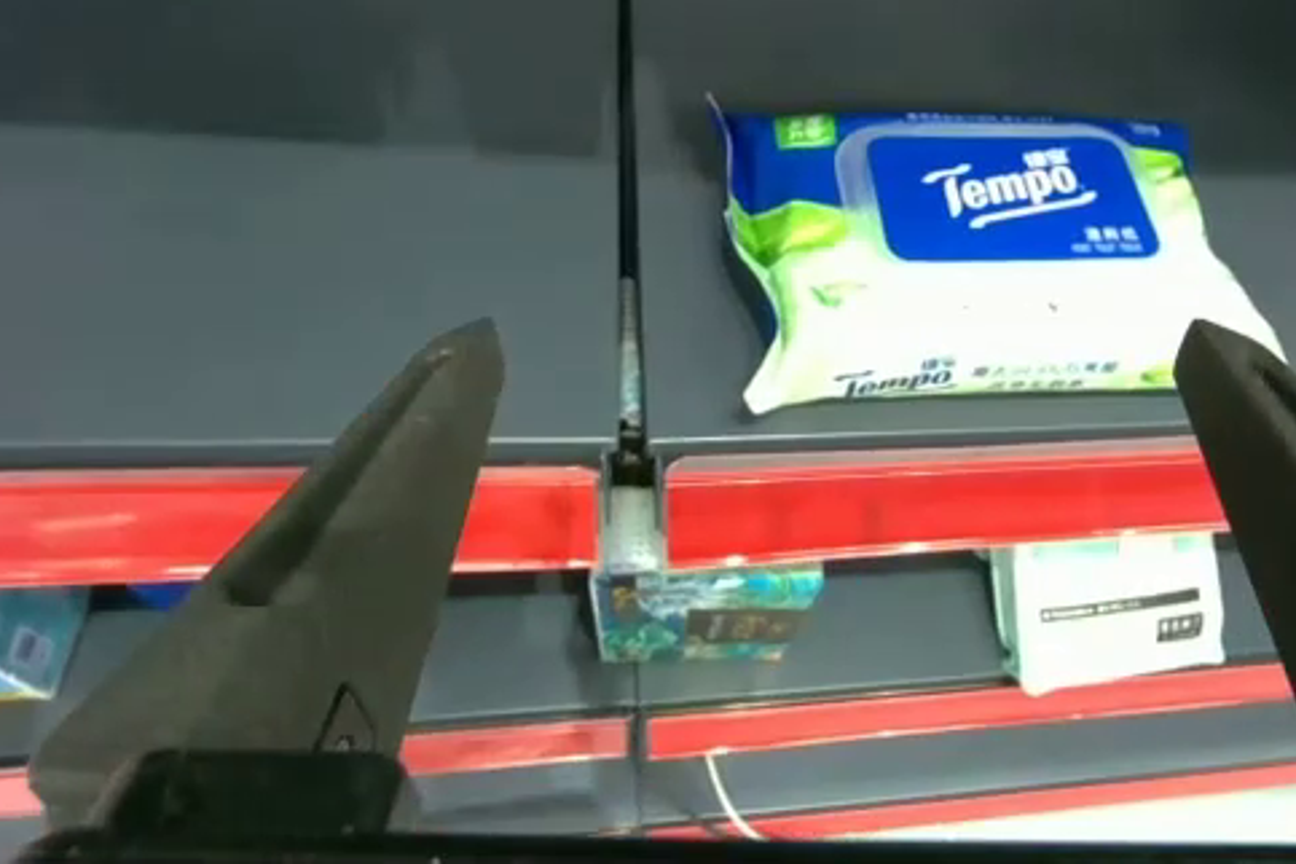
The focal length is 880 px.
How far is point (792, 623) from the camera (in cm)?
57.4
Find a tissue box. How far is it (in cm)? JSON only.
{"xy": [725, 613], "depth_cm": 54.4}
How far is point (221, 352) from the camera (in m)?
0.28
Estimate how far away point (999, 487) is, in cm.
31.2
